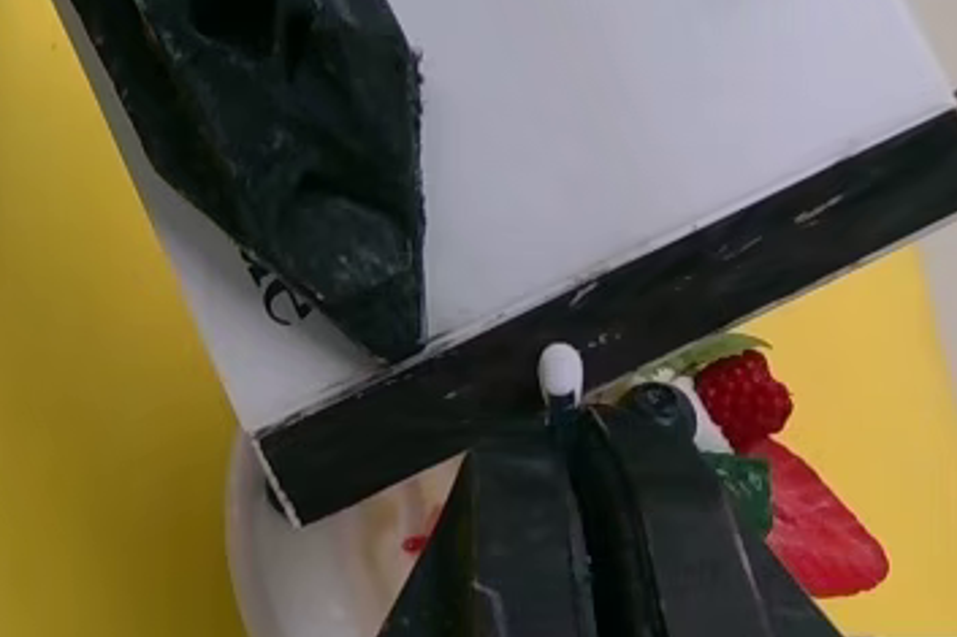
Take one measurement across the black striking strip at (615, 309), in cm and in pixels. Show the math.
Real span ≈ 1.2 cm
Opposite edges: (599, 274), (642, 367)
Span in pixels = √((642 − 599)² + (367 − 274)²) = 102 px
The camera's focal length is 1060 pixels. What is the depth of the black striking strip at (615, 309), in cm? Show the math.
Distance from the camera = focal length × real span / span in pixels = 1060 × 1.2 / 102 = 12.5 cm
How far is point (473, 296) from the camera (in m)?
0.110
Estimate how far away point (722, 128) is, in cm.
11.3
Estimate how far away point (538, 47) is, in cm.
11.2
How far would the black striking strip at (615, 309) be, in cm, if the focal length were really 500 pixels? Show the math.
Distance from the camera = focal length × real span / span in pixels = 500 × 1.2 / 102 = 5.9 cm
